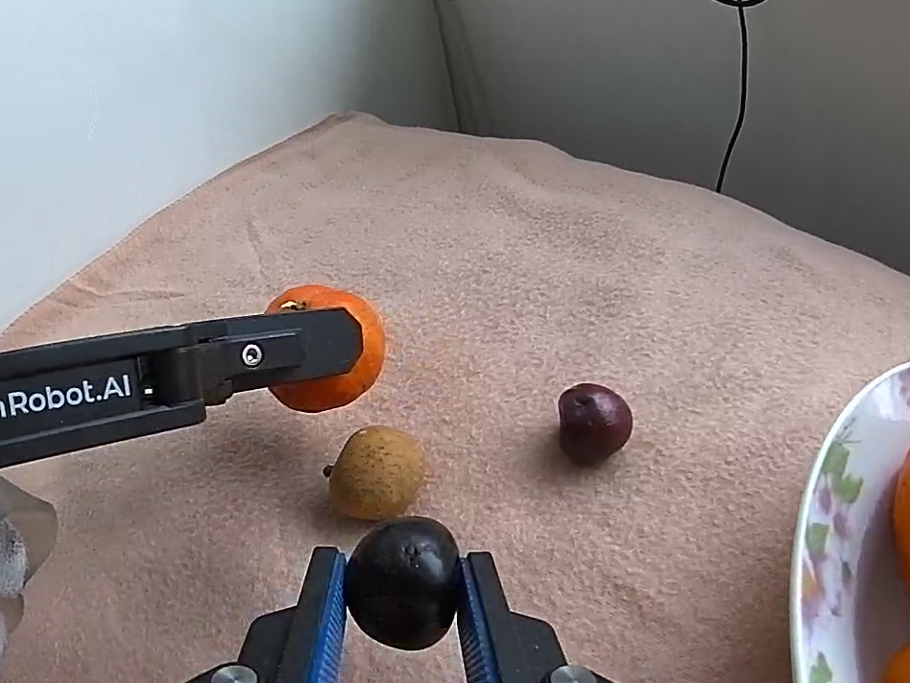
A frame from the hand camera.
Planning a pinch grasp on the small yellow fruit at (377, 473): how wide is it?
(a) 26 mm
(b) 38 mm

(a) 26 mm

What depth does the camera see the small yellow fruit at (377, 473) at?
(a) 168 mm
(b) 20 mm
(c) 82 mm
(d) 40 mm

(a) 168 mm

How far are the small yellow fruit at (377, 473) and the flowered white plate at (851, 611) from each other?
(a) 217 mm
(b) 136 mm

(b) 136 mm

